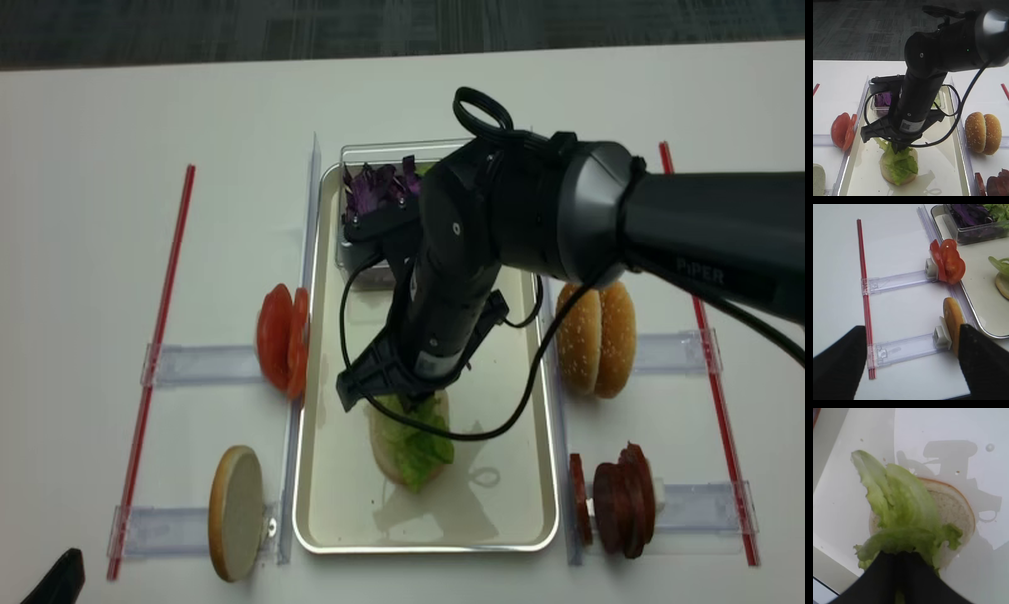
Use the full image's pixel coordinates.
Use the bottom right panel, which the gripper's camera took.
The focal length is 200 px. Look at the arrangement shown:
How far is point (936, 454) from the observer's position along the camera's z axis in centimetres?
16.4

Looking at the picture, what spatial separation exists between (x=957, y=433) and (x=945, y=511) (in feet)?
0.20

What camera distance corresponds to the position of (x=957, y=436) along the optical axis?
157 mm

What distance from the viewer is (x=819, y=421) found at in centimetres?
15.6

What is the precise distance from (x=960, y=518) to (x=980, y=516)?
0.071ft

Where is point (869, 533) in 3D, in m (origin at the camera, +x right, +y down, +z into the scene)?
(-0.041, 0.027, 0.194)

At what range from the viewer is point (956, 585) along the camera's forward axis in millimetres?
74

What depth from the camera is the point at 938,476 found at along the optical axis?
0.17m

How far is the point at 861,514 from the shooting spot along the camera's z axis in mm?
191

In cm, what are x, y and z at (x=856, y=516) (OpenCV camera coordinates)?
(-5.4, 1.0, 19.2)

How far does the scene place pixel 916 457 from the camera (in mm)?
167

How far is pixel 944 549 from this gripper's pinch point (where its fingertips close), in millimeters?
64

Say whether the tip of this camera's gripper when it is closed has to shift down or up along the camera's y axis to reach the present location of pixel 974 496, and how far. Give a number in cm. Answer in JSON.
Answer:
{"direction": "up", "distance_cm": 3.7}

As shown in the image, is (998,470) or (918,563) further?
(998,470)

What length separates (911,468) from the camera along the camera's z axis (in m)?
0.17

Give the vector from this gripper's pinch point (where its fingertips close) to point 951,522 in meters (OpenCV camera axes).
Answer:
(0.039, -0.016, 0.042)

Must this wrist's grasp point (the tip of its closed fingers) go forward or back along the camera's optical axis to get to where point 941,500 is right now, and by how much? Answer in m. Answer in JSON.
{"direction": "forward", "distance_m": 0.040}

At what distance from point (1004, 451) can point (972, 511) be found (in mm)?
52

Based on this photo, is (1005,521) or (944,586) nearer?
(944,586)

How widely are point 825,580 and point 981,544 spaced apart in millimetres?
150

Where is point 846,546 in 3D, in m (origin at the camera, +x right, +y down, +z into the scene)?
(-0.066, 0.042, 0.204)

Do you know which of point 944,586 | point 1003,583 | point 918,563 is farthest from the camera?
point 1003,583

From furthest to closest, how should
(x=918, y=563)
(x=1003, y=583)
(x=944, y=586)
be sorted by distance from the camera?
(x=1003, y=583)
(x=918, y=563)
(x=944, y=586)

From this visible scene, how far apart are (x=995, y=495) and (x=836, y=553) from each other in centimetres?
16.3

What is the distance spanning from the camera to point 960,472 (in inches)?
6.45

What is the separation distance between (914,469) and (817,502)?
0.343ft
